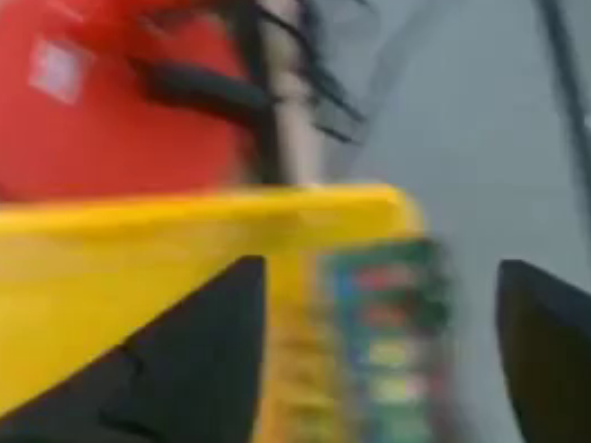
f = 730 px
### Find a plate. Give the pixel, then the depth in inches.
No plate in view, so I can't say.

### At which pixel can you see a yellow bin, and how far away, in inches?
x=23, y=316, 8.9 inches

### I'd like the distance from the camera to the spot at pixel x=327, y=345.
about 6.4 inches

